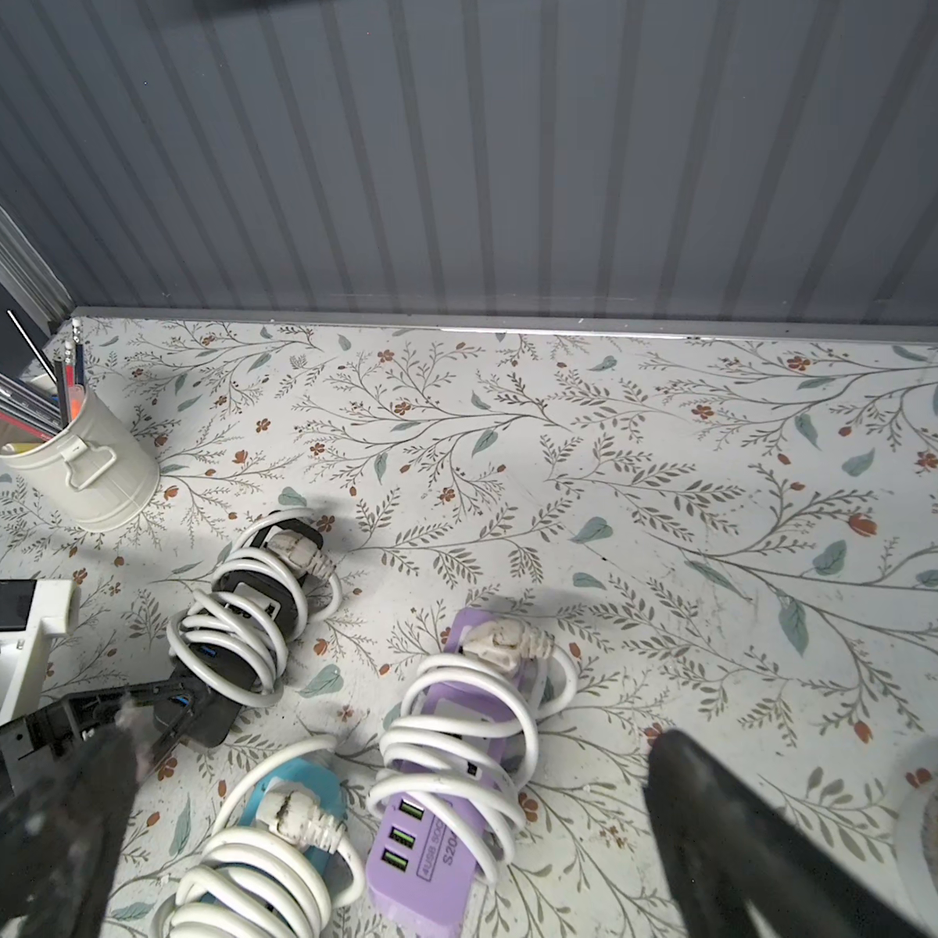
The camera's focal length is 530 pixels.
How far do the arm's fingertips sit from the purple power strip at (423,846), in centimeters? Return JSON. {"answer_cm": 20.2}
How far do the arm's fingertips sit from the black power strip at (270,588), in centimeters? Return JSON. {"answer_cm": 29.1}
